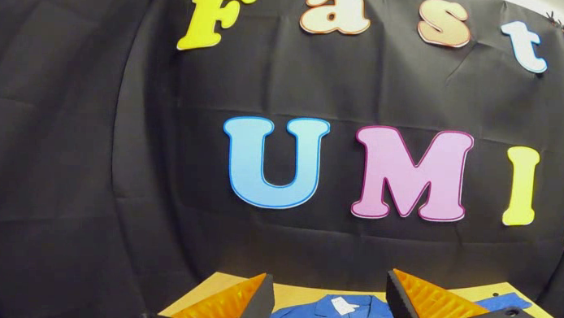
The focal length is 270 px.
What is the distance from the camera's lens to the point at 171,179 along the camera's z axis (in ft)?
3.064

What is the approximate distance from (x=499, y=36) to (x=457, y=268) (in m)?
0.968

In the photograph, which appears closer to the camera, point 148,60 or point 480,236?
point 480,236

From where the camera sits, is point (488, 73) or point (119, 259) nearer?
point (488, 73)

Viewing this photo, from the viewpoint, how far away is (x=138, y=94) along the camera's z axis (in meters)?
0.908

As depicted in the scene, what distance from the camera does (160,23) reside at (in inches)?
34.81

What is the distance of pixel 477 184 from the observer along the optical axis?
2.063 ft

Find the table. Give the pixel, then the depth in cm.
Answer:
(295,293), 79.6 cm

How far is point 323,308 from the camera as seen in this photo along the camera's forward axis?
67.3 cm

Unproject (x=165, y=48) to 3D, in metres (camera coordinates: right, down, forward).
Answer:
(-0.489, -0.497, 0.888)

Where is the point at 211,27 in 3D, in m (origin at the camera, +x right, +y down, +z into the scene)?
(-0.286, -0.555, 0.839)

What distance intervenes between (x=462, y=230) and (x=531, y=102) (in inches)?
22.89

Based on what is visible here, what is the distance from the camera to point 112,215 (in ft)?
2.737

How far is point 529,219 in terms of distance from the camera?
0.570 metres

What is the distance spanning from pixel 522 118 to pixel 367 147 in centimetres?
56.8

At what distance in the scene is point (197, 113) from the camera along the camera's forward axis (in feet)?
2.835

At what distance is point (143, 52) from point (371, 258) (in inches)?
48.76
